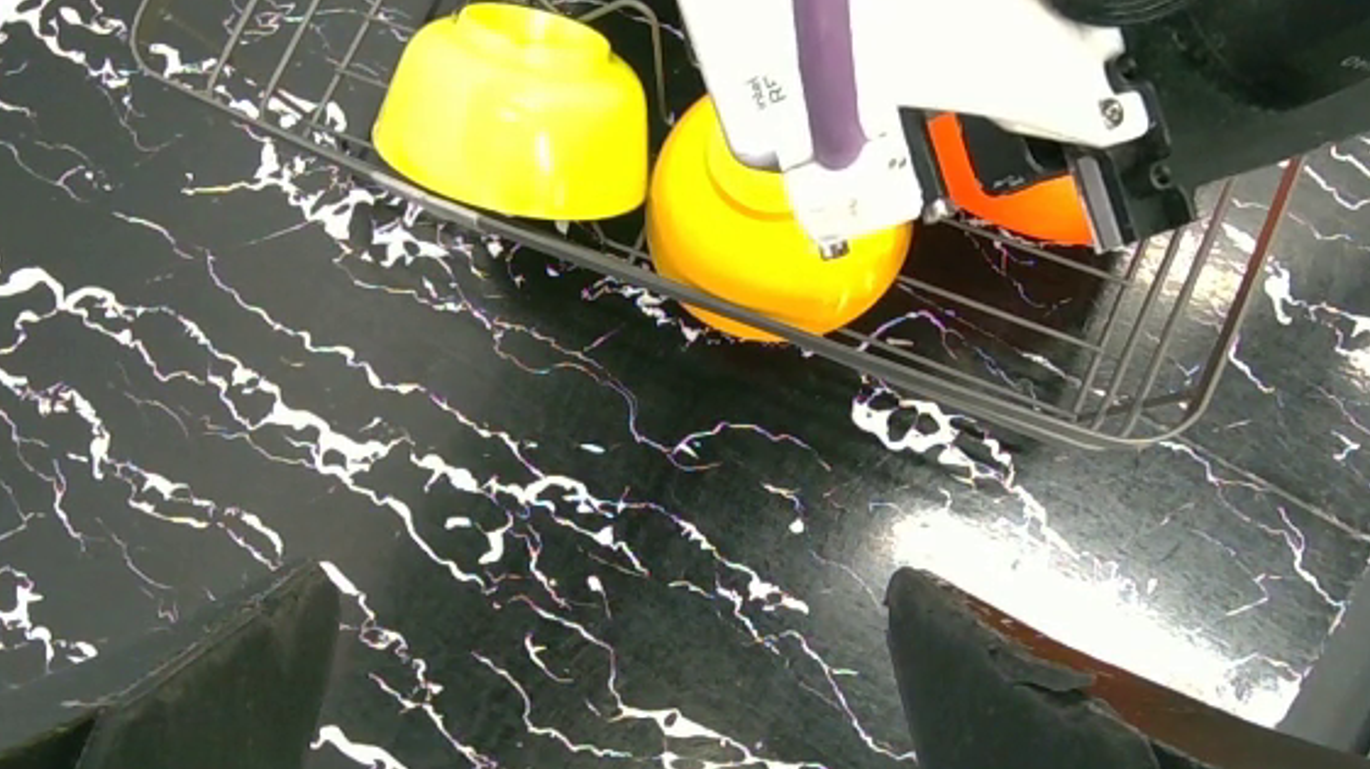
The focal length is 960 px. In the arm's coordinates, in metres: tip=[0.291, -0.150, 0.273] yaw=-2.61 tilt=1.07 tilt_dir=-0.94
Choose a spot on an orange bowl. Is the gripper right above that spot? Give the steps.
Orange bowl: at (1043, 211)
Where the gripper would land: (722, 629)
Offset right in the picture: about 0.121 m
Offset up in the picture: about 0.149 m
Picture right, in the arm's axes = (cos(yaw), sin(yaw)) = (cos(-2.61), sin(-2.61)) = (-0.862, -0.507)
Picture up, in the arm's axes = (-sin(yaw), cos(yaw)) = (0.507, -0.862)
Move = offset right * picture right + offset up * picture up = 0.121 * (-0.862, -0.507) + 0.149 * (0.507, -0.862) = (-0.029, -0.190) m
Target = tip + move = (0.291, -0.150) + (-0.029, -0.190) = (0.262, -0.340) m
Length of the move = sqrt((-0.029)^2 + (-0.190)^2) = 0.192 m
Lined up (within 0.02 m)? 0.192 >= 0.02, so no
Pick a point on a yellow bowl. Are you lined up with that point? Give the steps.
Yellow bowl: at (511, 113)
Where the gripper would land: (722, 629)
Offset right in the picture: about -0.067 m
Offset up in the picture: about 0.178 m
Picture right, in the arm's axes = (cos(yaw), sin(yaw)) = (cos(-2.61), sin(-2.61)) = (-0.862, -0.507)
Picture up, in the arm's axes = (-sin(yaw), cos(yaw)) = (0.507, -0.862)
Move = offset right * picture right + offset up * picture up = -0.067 * (-0.862, -0.507) + 0.178 * (0.507, -0.862) = (0.148, -0.119) m
Target = tip + move = (0.291, -0.150) + (0.148, -0.119) = (0.439, -0.269) m
Length of the move = sqrt(0.148^2 + (-0.119)^2) = 0.190 m
Lined up (within 0.02 m)? 0.190 >= 0.02, so no
